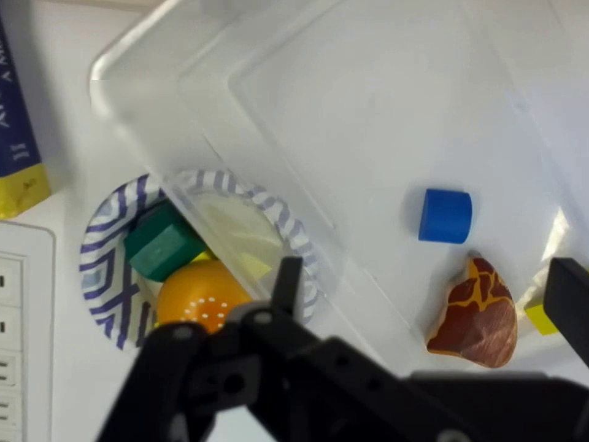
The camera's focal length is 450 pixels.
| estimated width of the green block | 4.3 centimetres |
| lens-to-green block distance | 27.5 centimetres |
